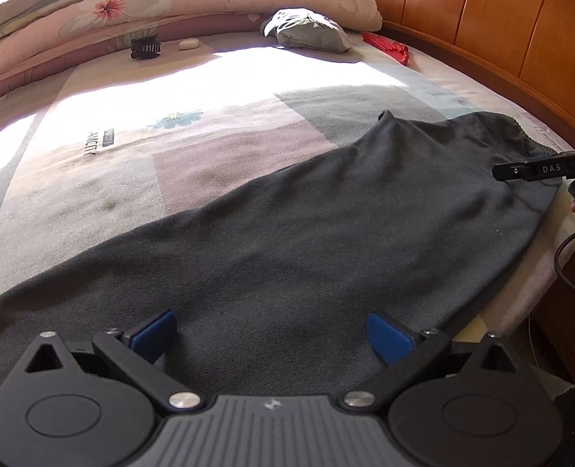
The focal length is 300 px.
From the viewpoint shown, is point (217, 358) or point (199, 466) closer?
point (199, 466)

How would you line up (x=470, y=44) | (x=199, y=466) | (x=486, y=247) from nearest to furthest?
(x=199, y=466) < (x=486, y=247) < (x=470, y=44)

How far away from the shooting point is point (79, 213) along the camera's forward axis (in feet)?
0.66

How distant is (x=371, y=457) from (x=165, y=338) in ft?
0.35

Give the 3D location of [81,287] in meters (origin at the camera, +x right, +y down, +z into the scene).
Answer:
(-0.125, 0.032, 0.147)

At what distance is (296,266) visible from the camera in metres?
0.17

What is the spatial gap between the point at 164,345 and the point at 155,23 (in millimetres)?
843

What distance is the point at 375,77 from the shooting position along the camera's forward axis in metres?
0.48

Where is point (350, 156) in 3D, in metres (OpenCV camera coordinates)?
(0.056, -0.069, 0.255)

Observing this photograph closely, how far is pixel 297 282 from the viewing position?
0.538 feet

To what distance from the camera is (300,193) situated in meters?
0.21

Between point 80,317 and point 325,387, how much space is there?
139 millimetres

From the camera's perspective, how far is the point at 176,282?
0.16m

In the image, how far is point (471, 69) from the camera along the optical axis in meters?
0.70

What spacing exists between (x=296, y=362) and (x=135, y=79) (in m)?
0.51

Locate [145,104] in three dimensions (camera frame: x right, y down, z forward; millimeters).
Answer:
(-193, -180, 347)

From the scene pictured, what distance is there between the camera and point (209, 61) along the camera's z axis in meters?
0.49

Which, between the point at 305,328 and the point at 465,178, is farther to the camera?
the point at 465,178

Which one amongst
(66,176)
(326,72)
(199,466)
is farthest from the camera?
(326,72)

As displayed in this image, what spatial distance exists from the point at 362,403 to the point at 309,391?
2.94 inches

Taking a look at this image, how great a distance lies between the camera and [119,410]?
4.9 cm

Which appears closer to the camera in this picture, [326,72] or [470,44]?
[326,72]

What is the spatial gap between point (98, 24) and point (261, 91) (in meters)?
0.58
